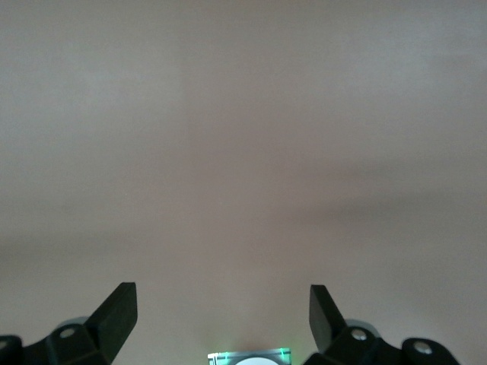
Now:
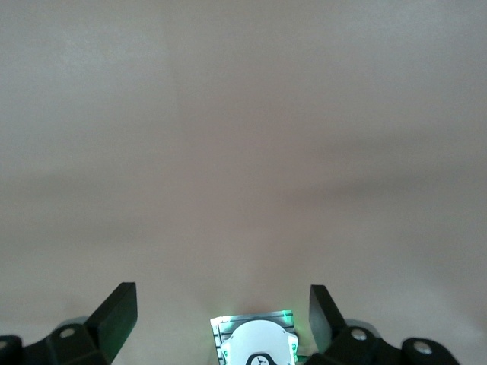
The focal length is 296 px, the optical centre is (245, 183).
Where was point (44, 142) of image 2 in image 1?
[59, 175]
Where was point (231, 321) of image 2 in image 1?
[229, 357]
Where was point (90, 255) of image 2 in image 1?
[92, 285]
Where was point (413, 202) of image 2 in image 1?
[408, 245]
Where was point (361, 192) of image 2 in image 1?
[359, 234]
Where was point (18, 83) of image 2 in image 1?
[42, 120]
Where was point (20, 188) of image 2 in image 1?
[31, 218]
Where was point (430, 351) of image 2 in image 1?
on the gripper
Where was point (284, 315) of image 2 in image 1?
[282, 353]
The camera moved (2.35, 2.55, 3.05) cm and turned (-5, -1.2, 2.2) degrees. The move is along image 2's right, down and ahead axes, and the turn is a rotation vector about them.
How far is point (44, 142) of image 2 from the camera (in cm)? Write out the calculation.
Match in image 1: (59, 175)
Lens distortion: small
Corrected for the turn = (59, 175) rotated by (5, 1.2, -2.2) degrees = (66, 156)
Disparity in x = 66 - 44 = 22 px
Pixels from centre = 66 - 245 = -179 px
Depth = (focal length * move right - pixels from centre * move ahead) / disparity = (296 * 2.35 - (-179) * 3.05) / 22 = (695.6 - (-545.95)) / 22 = 1241.55 / 22 = 56.4 cm
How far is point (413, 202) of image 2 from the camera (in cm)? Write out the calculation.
Match in image 1: (408, 245)
Lens distortion: small
Corrected for the turn = (408, 245) rotated by (5, 1.2, -2.2) degrees = (416, 213)
Disparity in y = 213 - 202 = 11 px
Pixels from centre = 213 - 183 = 30 px
Depth = (focal length * move down - pixels from centre * move ahead) / disparity = (296 * 2.55 - 30 * 3.05) / 11 = (754.8 - 91.5) / 11 = 663.3 / 11 = 60.3 cm
